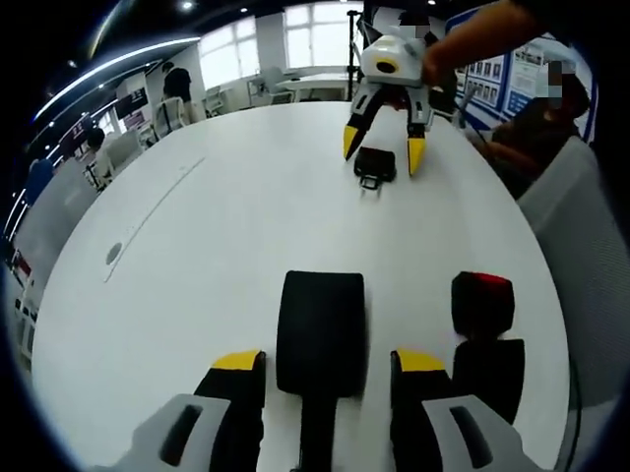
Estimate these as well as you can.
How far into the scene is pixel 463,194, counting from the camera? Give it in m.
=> about 0.227 m
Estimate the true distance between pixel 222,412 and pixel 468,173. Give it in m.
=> about 0.389 m
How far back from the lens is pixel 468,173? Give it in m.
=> about 0.262 m
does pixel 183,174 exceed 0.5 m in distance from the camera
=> nope
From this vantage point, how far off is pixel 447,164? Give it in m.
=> about 0.275 m
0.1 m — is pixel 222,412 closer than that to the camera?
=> yep
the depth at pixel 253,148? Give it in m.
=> about 0.330 m
